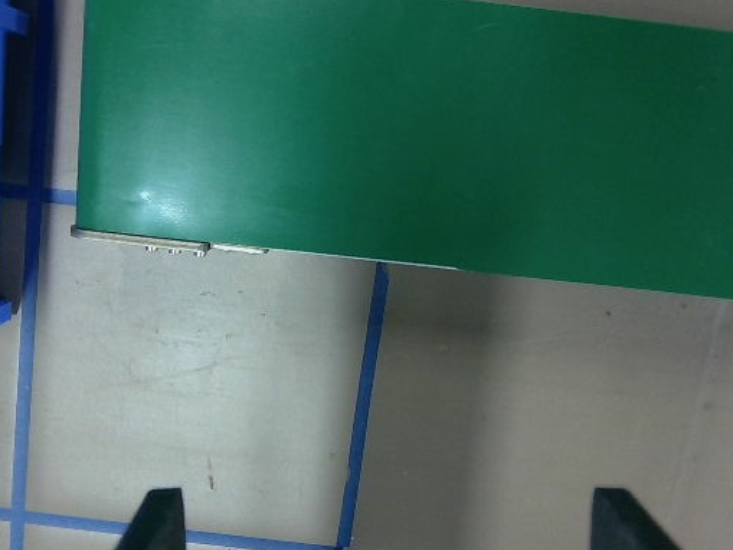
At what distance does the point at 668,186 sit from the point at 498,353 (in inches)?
6.24

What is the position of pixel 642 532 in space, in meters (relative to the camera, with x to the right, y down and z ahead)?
(0.051, 0.048, 0.127)

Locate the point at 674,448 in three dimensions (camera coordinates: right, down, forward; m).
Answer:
(0.223, 0.126, 0.494)

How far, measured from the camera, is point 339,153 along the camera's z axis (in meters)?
0.377

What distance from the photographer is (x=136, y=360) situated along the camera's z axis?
0.465m

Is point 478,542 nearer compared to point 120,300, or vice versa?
point 120,300

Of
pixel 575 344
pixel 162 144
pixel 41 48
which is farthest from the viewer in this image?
pixel 575 344

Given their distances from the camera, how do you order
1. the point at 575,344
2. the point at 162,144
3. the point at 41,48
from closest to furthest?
the point at 162,144, the point at 41,48, the point at 575,344

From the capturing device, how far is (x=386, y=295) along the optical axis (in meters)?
0.464

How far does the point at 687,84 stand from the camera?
0.380m

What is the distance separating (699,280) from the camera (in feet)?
1.309

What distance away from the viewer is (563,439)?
48.9 centimetres

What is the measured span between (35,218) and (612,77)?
1.228 feet

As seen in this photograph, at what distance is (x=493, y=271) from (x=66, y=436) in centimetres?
32.2

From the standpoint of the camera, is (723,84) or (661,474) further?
(661,474)

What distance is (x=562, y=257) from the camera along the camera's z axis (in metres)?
0.392

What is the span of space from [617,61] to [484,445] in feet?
0.895

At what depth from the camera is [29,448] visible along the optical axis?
1.553 ft

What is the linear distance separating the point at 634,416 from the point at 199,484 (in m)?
0.317

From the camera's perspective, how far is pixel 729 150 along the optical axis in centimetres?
38.8

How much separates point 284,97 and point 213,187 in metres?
0.065

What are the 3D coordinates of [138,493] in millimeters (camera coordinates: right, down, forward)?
(-166, 159, 484)

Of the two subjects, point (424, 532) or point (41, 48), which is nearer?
point (41, 48)
